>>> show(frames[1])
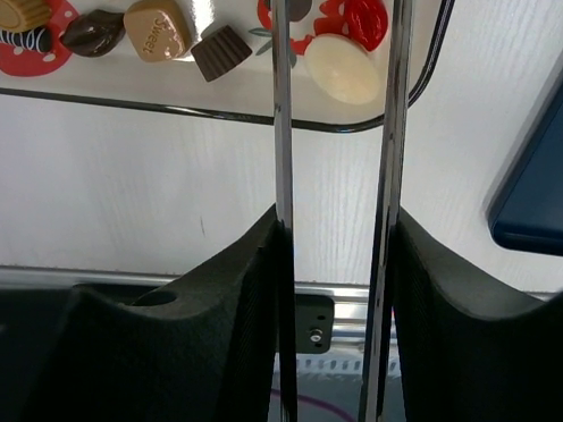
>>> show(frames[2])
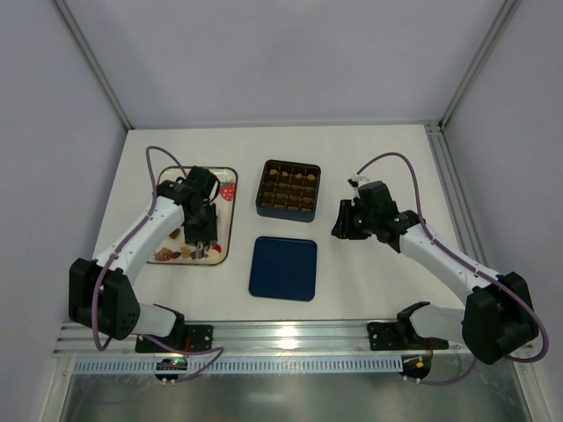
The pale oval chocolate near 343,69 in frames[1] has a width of 2.6 cm.
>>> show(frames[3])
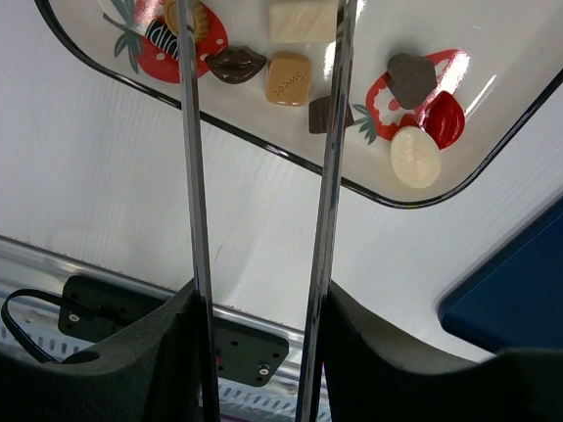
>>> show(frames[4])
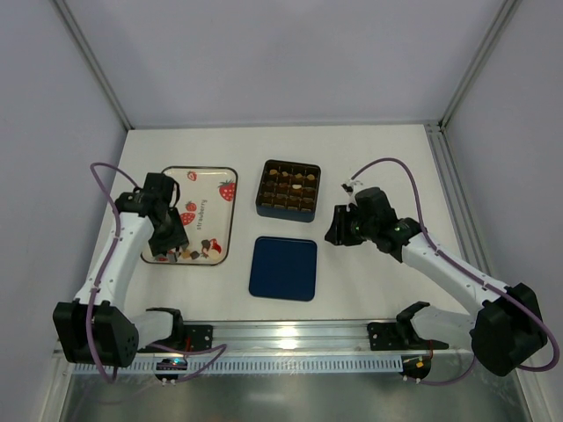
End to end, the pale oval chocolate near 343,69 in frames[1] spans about 4.0 cm.
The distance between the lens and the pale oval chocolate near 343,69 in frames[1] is 20.5 cm.
